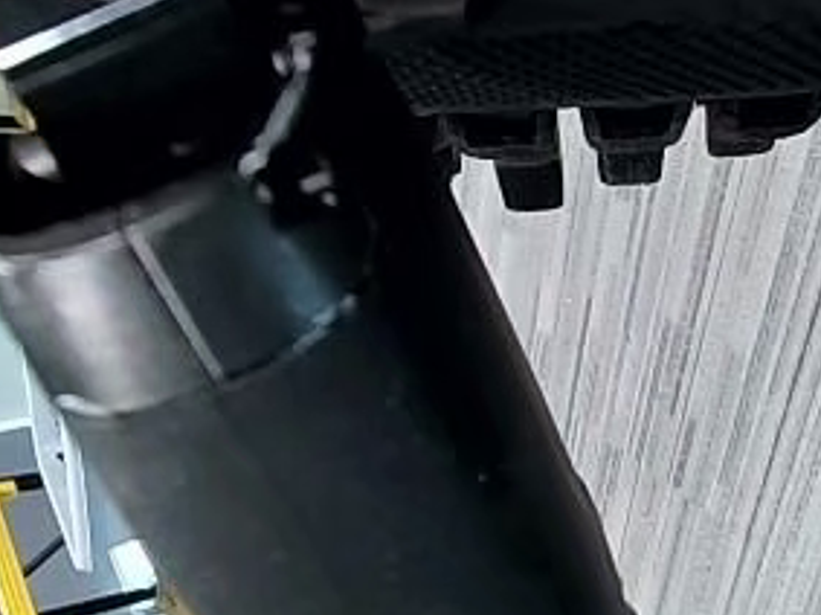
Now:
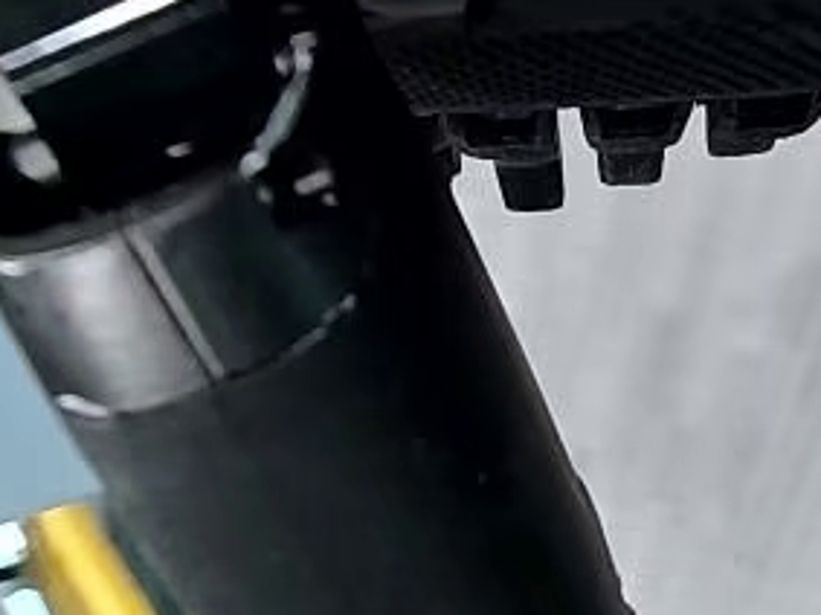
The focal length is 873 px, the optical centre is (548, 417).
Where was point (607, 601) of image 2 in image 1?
on the gripper
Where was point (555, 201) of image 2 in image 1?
on the gripper
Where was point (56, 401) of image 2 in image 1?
on the gripper
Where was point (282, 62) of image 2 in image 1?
on the gripper
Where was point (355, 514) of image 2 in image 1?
on the gripper
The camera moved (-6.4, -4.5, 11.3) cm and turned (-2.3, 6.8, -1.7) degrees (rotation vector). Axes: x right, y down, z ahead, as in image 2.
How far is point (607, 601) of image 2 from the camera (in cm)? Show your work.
Match in image 1: it moves with the camera, so can't triangulate
Estimated depth ~ 8.7 cm
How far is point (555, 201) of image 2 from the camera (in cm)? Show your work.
Match in image 1: it moves with the camera, so can't triangulate
Estimated depth ~ 14.0 cm
